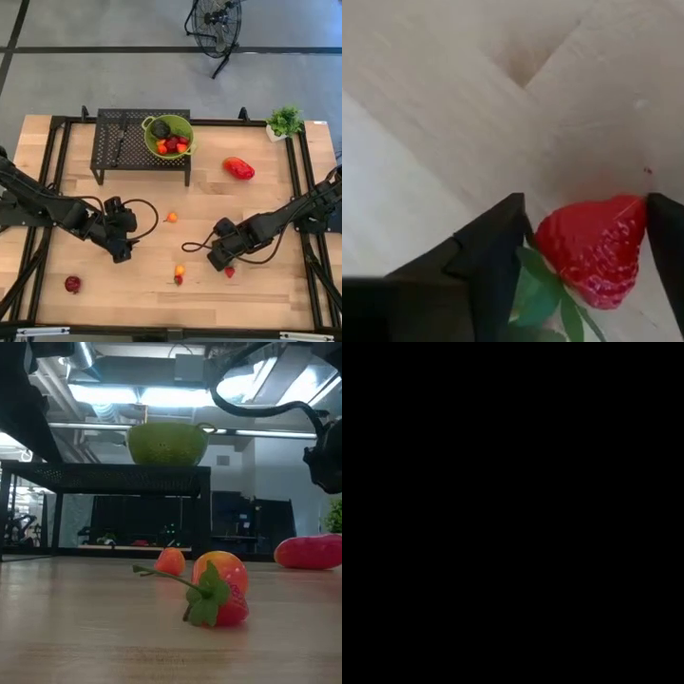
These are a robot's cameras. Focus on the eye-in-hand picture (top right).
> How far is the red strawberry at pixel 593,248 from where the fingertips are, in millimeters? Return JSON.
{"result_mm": 20}
